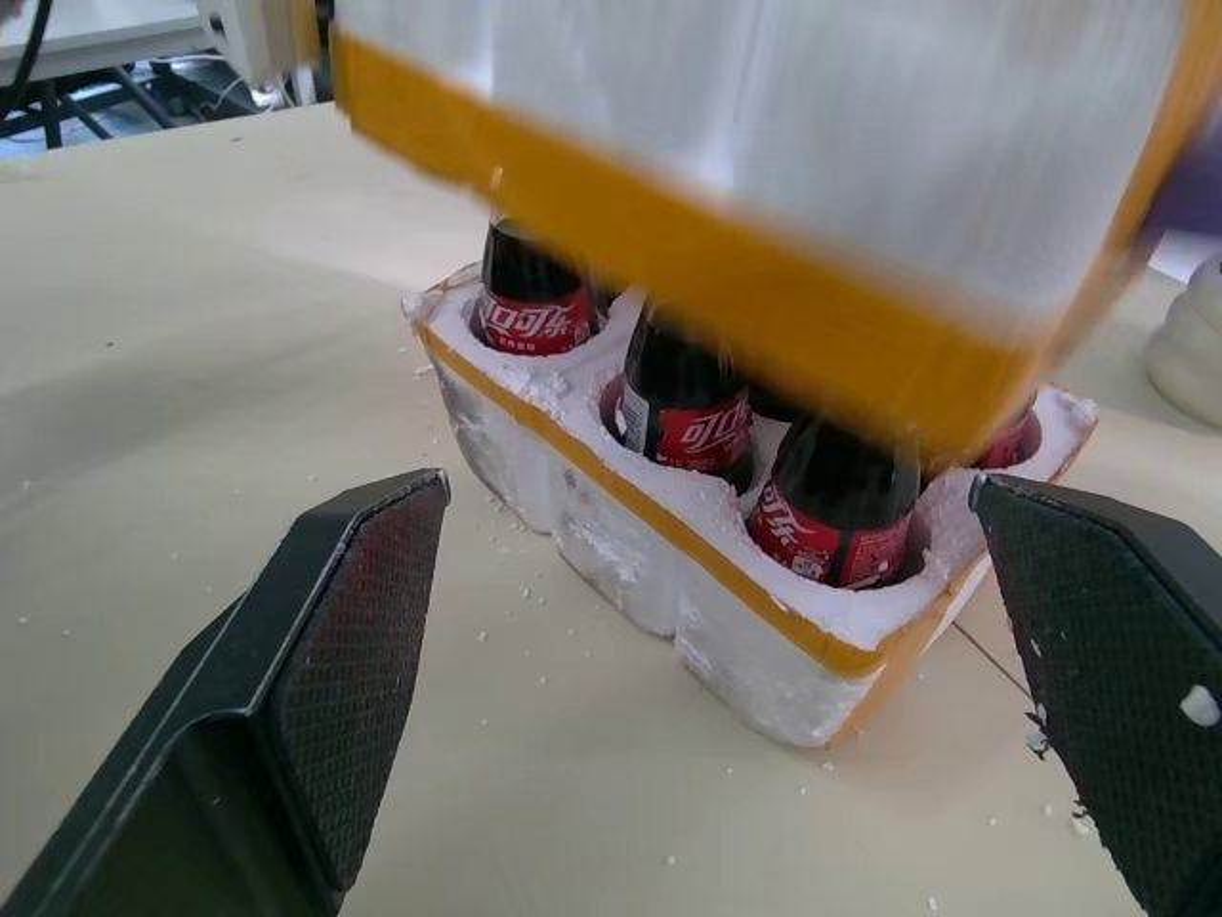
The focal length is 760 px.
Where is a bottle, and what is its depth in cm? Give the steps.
Pixel: (829, 516)
Edge pixels: (771, 481), (906, 534)
Apparent span = √((906 - 771)² + (534 - 481)²) = 145 px
Physical span ≈ 4.5 cm
Distance = focal length × physical span / apparent span = 760 × 4.5 / 145 = 23.6 cm
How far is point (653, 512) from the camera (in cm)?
26.8
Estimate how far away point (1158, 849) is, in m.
0.07
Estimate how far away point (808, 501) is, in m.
0.23
